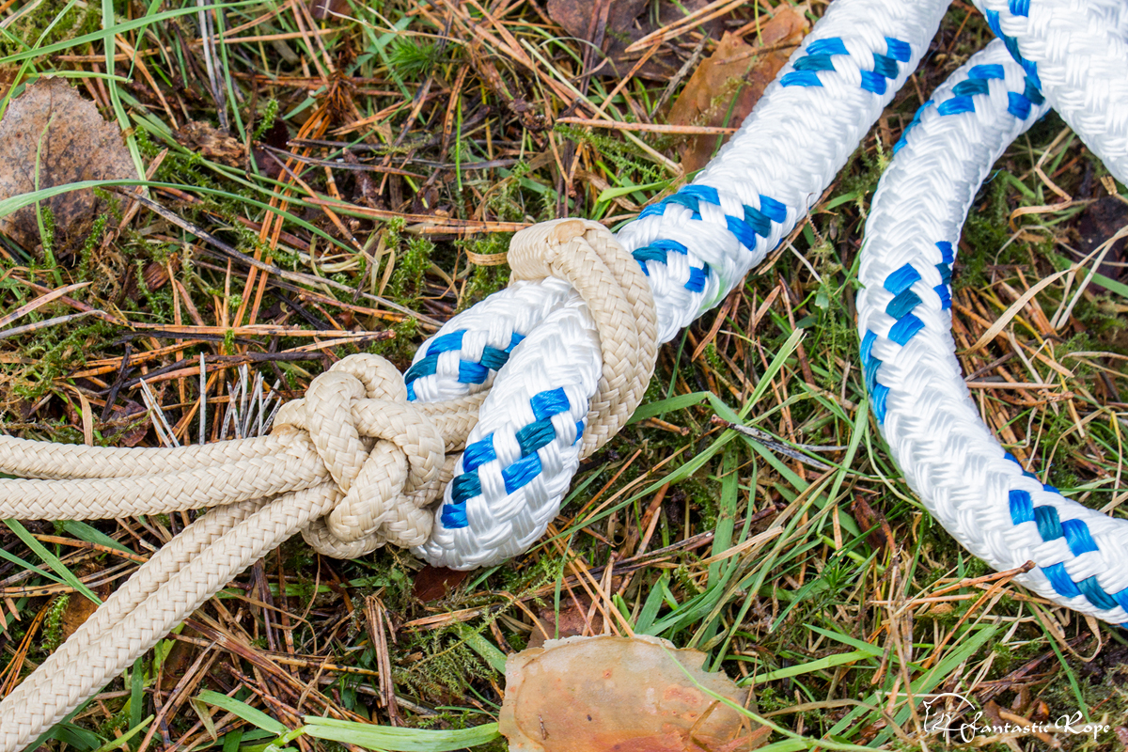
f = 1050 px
Comparing the rope loop at column 605, row 306 with the dry leaf at column 734, row 81, the nearer to the camera is the rope loop.
Taking depth into account, the dry leaf at column 734, row 81 and the rope loop at column 605, row 306 are 83 millimetres apart.
